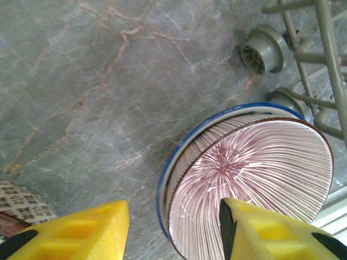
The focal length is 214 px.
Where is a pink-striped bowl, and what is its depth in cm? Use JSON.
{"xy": [255, 173], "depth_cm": 17.4}
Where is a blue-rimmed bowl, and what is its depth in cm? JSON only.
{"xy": [165, 184], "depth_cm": 12.4}
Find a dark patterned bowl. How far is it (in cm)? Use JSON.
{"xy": [19, 203], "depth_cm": 11.1}
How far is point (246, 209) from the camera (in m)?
0.078
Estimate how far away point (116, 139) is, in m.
0.165
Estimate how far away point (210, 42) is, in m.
0.157
